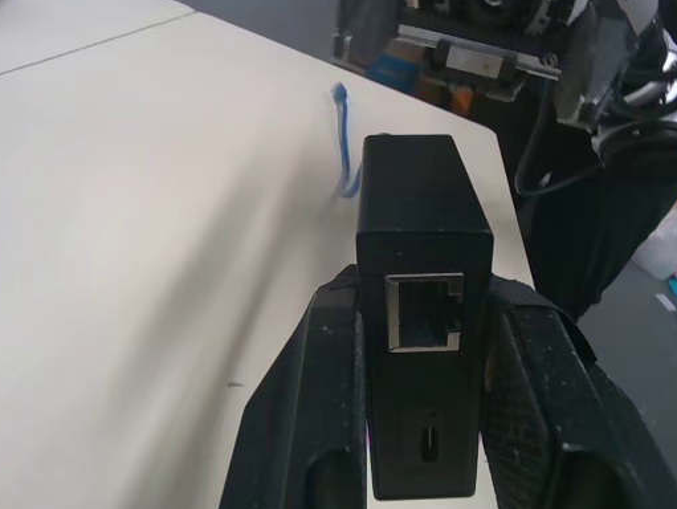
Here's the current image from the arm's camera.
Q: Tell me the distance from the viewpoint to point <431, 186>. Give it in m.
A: 0.091 m.
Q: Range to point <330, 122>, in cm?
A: 45.6 cm.
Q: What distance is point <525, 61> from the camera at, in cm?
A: Around 16.6 cm.
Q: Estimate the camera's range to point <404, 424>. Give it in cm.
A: 8.9 cm or so.
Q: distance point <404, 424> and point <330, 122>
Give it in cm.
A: About 39.5 cm, straight-line.
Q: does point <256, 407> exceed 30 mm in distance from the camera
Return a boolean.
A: true
